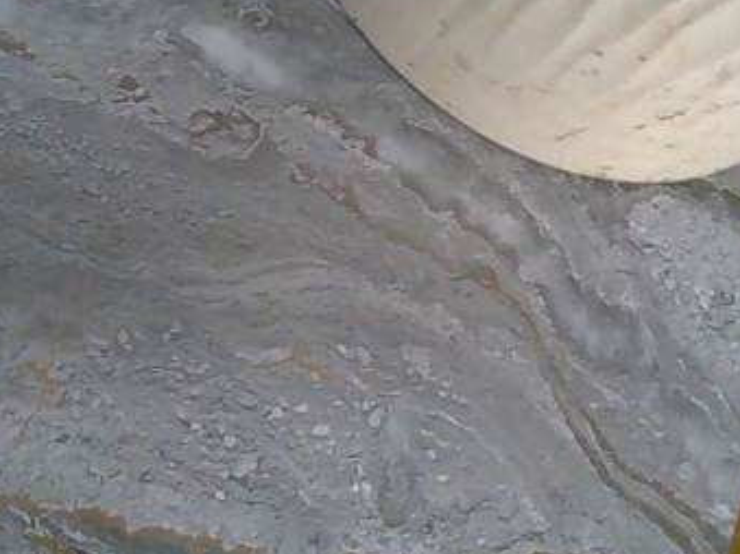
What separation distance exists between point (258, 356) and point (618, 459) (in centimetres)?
10.9

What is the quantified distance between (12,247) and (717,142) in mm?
195

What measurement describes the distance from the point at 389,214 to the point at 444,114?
0.040 m

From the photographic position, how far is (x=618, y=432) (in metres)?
0.260

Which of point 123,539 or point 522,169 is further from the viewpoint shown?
point 522,169

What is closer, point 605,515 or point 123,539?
point 123,539

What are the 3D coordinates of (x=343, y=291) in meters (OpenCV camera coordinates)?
(-0.008, 0.004, 0.241)

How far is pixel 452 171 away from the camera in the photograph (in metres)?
0.265

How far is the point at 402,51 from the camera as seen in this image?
9.96 inches

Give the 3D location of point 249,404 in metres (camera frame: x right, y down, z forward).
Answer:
(-0.032, 0.033, 0.223)

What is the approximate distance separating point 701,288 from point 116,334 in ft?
0.605

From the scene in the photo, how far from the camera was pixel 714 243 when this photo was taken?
0.293 m

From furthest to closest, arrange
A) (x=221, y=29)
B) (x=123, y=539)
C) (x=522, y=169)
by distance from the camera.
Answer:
(x=522, y=169) → (x=221, y=29) → (x=123, y=539)

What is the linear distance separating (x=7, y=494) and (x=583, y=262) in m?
0.177

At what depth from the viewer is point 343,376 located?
0.234 m

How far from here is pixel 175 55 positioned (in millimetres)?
242

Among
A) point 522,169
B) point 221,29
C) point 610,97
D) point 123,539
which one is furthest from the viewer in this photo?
point 522,169

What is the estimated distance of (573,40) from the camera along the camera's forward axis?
207 millimetres

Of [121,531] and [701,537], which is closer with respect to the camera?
[121,531]

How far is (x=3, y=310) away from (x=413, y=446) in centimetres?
11.3

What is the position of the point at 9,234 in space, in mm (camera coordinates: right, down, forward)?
(-93, -11, 212)

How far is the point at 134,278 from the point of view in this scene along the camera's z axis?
8.71 inches

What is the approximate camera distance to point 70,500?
0.661 ft
